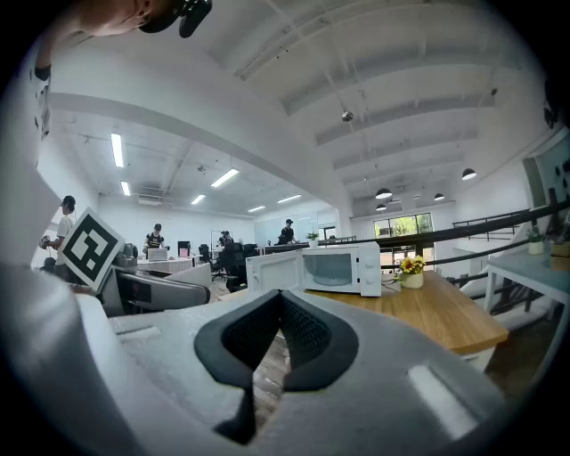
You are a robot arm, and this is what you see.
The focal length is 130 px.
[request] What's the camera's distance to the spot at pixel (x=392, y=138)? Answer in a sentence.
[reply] That's 2.72m.
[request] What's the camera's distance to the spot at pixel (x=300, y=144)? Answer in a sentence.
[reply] That's 2.59m.
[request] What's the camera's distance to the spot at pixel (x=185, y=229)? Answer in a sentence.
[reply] That's 4.73m.
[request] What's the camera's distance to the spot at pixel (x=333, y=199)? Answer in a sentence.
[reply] That's 3.87m.
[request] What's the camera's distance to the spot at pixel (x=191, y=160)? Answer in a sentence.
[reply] That's 3.03m.
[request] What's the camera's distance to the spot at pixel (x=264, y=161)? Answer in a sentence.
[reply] That's 1.77m.
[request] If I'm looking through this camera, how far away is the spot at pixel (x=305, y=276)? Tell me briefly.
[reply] Roughly 0.83m.
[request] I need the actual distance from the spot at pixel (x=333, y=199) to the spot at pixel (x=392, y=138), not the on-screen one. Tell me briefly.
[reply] Best guess: 2.50m.
